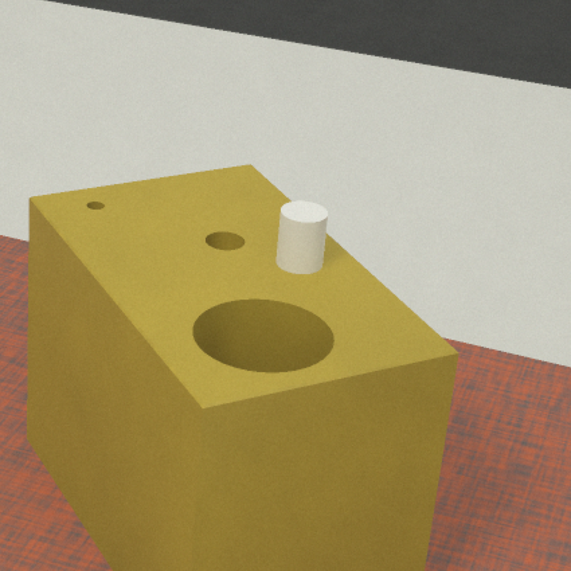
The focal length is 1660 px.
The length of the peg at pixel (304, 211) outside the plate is 13 mm.
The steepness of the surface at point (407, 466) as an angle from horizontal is 90°.
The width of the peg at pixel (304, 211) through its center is 11 mm.
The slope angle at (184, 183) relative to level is 0°.
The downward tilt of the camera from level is 29°.
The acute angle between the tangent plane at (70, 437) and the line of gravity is 0°.
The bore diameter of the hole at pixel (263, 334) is 30 mm.
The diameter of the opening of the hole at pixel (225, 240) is 9 mm.
